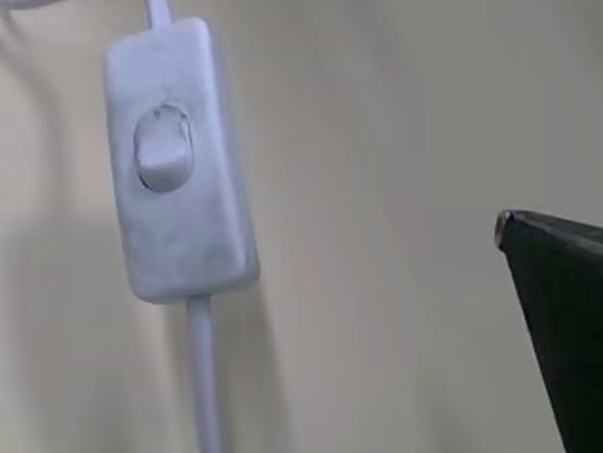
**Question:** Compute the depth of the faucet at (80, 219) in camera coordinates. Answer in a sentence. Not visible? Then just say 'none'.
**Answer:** none

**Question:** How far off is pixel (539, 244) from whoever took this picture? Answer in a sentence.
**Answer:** The z-distance from the camera to pixel (539, 244) is 10.0 centimeters.

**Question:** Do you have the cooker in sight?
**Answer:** Nope

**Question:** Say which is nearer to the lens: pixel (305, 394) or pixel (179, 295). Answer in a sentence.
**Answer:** Checking pixel (305, 394) against pixel (179, 295), the one with less depth is pixel (179, 295).

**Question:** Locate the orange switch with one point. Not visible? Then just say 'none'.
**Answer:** none

